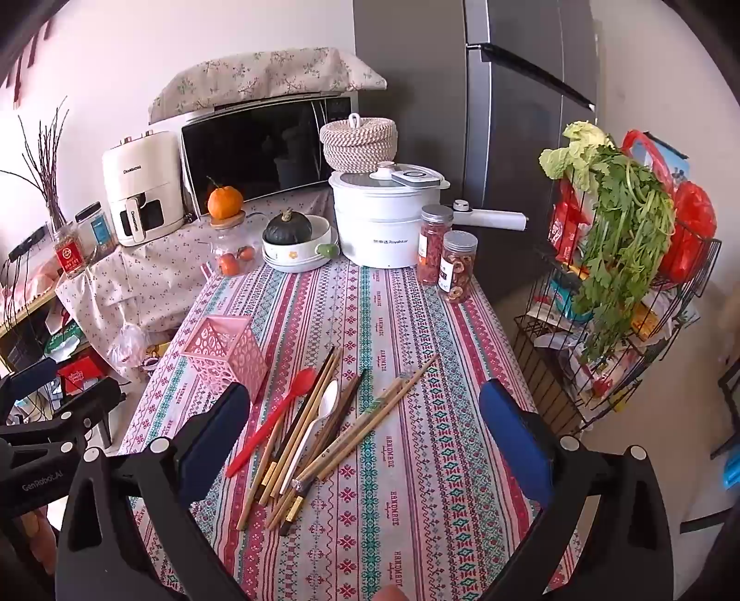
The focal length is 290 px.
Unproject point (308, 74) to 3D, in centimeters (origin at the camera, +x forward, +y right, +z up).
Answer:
(51.6, -13.7, 56.4)

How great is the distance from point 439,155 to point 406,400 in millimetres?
639

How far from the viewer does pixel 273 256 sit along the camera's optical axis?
0.564 meters

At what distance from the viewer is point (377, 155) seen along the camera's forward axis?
522 mm

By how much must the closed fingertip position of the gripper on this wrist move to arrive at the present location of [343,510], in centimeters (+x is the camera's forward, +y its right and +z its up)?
(11.3, -2.4, -17.8)

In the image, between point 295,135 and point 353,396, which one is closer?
point 353,396

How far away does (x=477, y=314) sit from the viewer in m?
0.472

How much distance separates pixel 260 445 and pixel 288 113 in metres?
0.709

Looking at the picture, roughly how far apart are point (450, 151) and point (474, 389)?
595mm

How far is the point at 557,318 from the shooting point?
459 millimetres

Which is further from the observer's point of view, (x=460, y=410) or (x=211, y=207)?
(x=211, y=207)

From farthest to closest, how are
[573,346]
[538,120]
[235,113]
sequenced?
1. [538,120]
2. [235,113]
3. [573,346]

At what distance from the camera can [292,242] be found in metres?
0.556

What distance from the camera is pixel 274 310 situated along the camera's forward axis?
50.3cm

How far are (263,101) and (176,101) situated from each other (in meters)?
0.218

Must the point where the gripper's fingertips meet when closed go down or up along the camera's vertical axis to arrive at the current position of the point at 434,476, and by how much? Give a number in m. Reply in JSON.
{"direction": "down", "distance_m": 0.151}

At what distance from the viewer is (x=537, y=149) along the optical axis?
2.057 feet

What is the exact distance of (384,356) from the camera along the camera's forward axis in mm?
415

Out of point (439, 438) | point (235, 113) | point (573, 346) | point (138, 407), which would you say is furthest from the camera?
point (235, 113)

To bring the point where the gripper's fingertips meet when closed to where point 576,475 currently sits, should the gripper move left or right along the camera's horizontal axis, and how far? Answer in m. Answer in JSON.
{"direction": "right", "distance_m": 0.056}

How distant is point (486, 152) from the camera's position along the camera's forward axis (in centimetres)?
54.9

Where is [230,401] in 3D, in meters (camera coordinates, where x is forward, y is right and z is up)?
(0.092, -0.049, -0.035)

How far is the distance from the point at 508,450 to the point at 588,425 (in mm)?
500

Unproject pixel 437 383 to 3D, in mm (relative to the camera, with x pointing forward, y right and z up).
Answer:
(370, 99, -105)

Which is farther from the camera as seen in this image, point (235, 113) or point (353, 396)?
point (235, 113)

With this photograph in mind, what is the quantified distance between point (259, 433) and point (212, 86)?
68.6 centimetres

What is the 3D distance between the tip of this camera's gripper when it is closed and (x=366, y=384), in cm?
25.7
